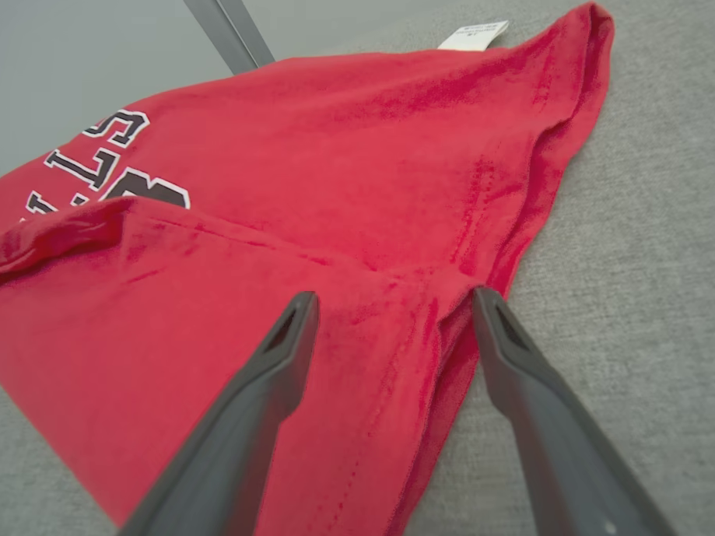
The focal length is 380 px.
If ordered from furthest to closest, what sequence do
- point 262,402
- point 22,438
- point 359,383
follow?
point 22,438 → point 359,383 → point 262,402

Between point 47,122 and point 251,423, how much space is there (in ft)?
2.89

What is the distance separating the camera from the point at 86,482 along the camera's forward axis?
0.414 ft

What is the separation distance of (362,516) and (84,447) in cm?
10.5

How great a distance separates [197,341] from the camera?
0.14m

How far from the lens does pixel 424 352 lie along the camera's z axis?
0.335 feet

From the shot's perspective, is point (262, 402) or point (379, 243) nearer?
point (262, 402)

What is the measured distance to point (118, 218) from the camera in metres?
0.19

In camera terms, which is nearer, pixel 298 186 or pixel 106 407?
pixel 106 407

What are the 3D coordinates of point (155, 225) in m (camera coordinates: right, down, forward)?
(-0.091, -0.019, 0.179)

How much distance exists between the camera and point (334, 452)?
0.330ft

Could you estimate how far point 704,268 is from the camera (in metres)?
0.10

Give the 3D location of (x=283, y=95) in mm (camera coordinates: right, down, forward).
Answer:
(-39, -91, 206)

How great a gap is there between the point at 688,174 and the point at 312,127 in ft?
0.49

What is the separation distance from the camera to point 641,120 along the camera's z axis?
0.428 feet

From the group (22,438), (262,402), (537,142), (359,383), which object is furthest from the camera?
(22,438)

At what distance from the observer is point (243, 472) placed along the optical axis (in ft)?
0.21

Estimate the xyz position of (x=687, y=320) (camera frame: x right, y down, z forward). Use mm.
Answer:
(84, 13, 91)

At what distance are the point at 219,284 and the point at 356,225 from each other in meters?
0.06

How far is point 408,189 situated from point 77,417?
5.78 inches

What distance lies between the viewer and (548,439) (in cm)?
6.4

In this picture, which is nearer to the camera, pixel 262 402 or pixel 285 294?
pixel 262 402

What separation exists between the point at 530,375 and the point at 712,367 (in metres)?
0.05
